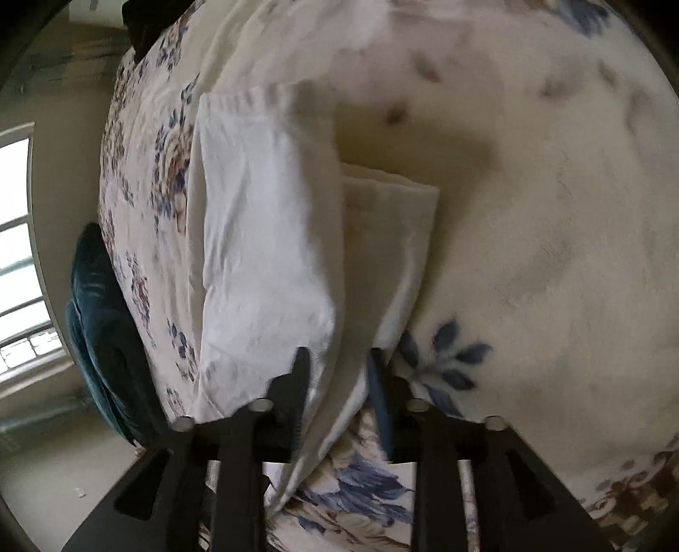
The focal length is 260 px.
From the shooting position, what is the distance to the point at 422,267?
110 mm

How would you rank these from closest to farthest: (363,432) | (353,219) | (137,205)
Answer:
(353,219) < (363,432) < (137,205)

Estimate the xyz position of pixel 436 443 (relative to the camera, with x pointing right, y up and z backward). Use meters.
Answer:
(0.028, -0.043, -0.060)

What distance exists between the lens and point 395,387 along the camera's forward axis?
91 mm

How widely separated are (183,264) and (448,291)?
0.278 meters

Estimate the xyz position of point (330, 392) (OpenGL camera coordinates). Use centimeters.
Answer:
(-0.4, -6.1, -14.9)

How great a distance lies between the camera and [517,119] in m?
0.071

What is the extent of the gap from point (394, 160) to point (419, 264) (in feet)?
0.162

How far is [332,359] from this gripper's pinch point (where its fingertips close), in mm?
6

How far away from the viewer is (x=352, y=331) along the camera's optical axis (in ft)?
0.433

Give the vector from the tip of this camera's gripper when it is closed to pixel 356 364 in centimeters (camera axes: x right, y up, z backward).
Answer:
(0.9, -0.4, -0.7)

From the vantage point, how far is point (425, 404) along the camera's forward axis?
0.261ft

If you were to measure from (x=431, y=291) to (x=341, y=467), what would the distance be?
163 mm

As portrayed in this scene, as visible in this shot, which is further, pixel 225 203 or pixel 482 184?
pixel 225 203

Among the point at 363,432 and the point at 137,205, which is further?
the point at 137,205

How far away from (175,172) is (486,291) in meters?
0.326

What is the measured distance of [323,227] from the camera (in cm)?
10.7

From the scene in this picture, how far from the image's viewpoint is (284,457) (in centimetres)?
6.6

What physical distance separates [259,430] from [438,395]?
94 millimetres

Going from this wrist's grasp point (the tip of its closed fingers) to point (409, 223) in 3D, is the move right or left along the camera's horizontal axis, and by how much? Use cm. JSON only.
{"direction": "right", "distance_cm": 2.9}

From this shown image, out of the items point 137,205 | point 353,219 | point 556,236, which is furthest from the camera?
point 137,205

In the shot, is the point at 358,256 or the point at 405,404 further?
the point at 358,256

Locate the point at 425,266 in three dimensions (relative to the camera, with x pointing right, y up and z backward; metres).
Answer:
(0.040, 0.010, -0.114)

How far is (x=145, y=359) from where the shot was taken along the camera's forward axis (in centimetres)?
68.7

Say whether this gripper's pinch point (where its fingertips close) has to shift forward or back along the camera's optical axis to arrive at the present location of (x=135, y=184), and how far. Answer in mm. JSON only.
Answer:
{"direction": "forward", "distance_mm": 247}

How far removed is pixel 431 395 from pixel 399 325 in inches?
1.71

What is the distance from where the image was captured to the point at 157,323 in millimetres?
421
